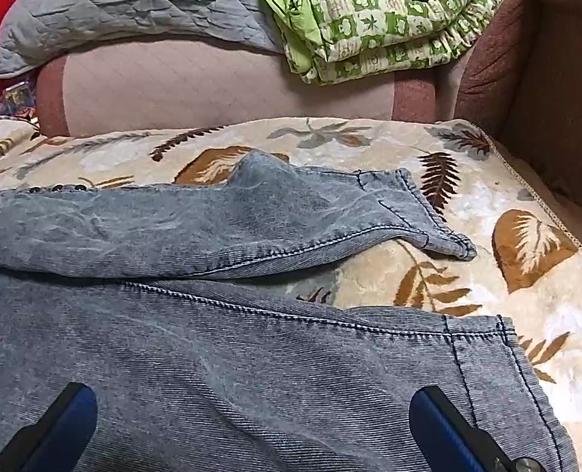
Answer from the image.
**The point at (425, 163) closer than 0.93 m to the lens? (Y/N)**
Y

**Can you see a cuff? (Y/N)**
Y

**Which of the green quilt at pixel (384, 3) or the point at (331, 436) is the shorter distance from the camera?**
the point at (331, 436)

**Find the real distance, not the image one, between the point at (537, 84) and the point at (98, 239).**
roughly 0.751 m

